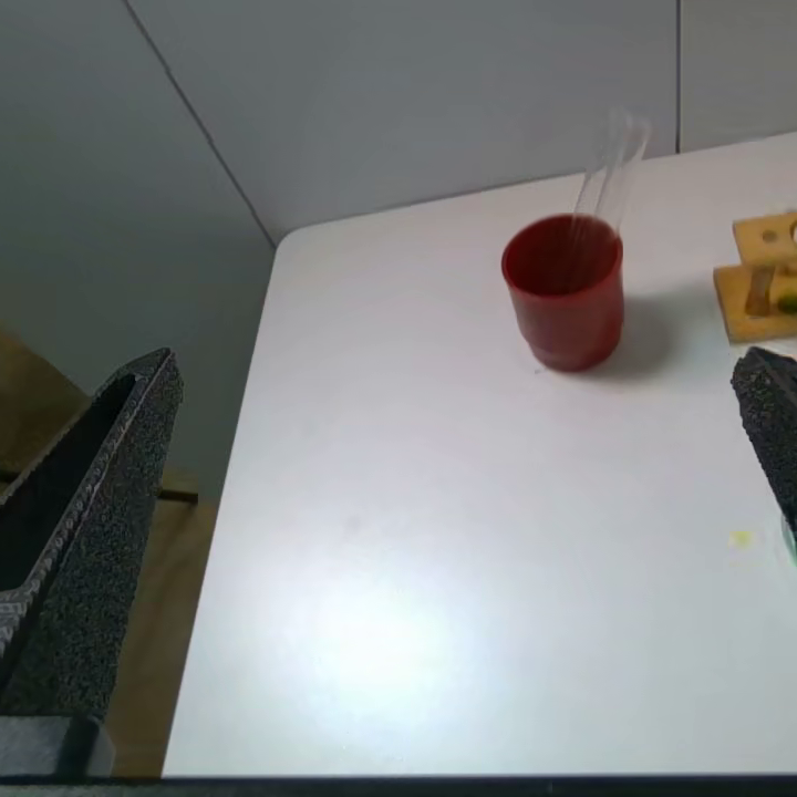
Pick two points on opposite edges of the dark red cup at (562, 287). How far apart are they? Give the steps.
Actual size ≈ 11.1 cm
Edges: (562, 215), (562, 370)
Apparent size = 370 - 215 = 155 px
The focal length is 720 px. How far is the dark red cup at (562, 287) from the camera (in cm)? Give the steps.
Depth = focal length * actual size / apparent size = 720 * 11.1 / 155 = 51.6 cm
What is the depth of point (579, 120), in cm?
61.4
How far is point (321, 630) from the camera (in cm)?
48.1
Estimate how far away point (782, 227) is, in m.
0.447
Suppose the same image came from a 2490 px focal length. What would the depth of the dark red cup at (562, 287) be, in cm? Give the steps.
Depth = focal length * actual size / apparent size = 2490 * 11.1 / 155 = 178.3 cm
